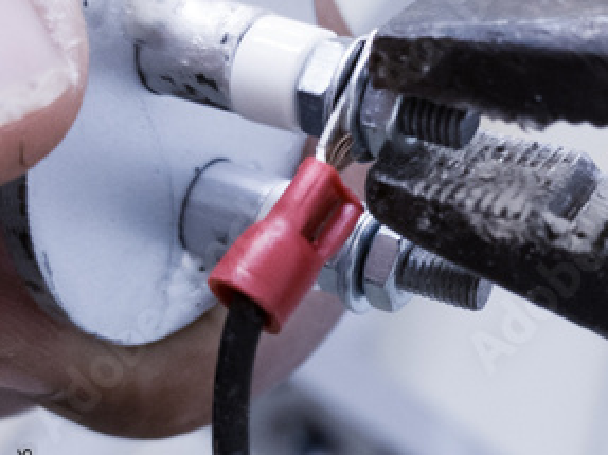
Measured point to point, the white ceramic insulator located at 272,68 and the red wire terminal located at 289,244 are sixteen millimetres apart.
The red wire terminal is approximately five millimetres in width.
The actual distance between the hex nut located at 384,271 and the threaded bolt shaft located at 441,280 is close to six millimetres.
